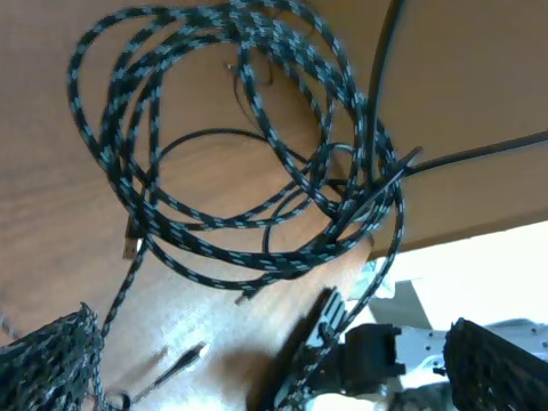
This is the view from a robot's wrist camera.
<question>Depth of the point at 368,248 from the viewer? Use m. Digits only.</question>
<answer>0.967</answer>
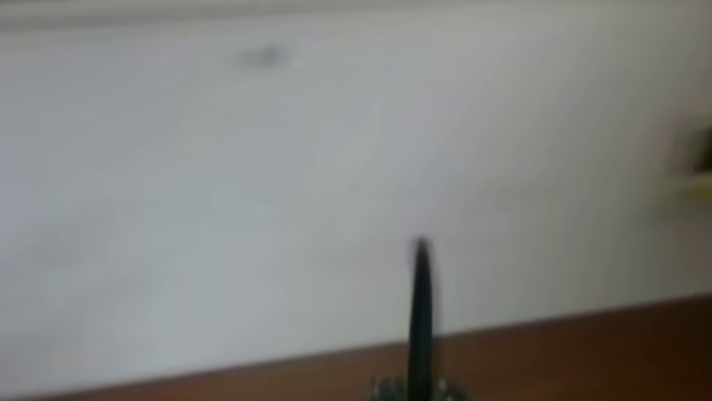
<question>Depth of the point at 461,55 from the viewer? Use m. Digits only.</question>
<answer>0.496</answer>
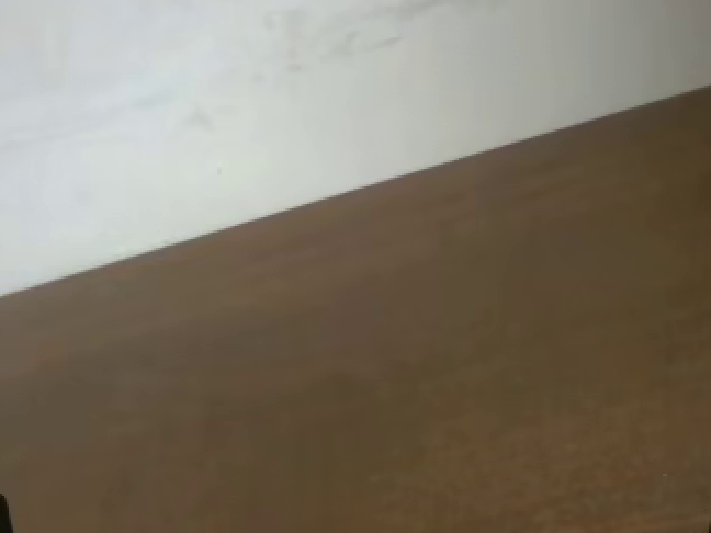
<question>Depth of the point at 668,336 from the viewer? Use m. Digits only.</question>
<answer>0.360</answer>
